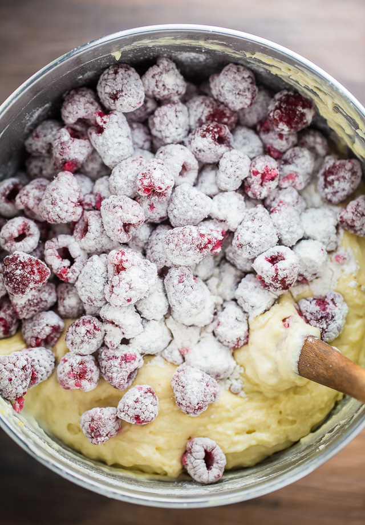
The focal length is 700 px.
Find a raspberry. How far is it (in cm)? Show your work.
Pixel: (129, 277)
Edges: (121, 305), (136, 252)
Size in pixels = sqrt((136 - 121)**2 + (305 - 252)**2) = 55 px
Actual size ~ 2.3 cm
Depth = focal length * actual size / size in pixels = 700 * 2.3 / 55 = 29.3 cm
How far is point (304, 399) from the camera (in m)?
0.310
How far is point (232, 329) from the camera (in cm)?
30.4
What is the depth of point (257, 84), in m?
0.319
